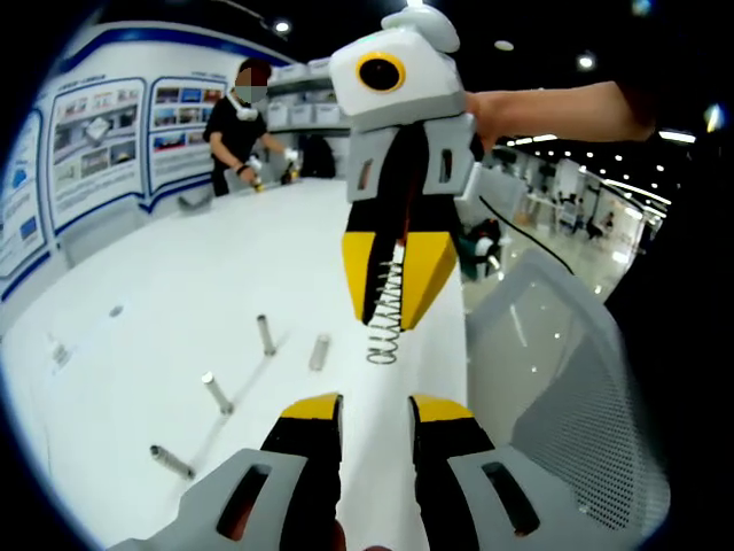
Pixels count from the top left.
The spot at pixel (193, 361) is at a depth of 23.8 centimetres.
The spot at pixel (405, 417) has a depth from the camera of 22.1 centimetres.
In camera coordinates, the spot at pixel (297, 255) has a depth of 51.9 centimetres.
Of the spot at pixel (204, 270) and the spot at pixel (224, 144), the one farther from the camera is the spot at pixel (224, 144).
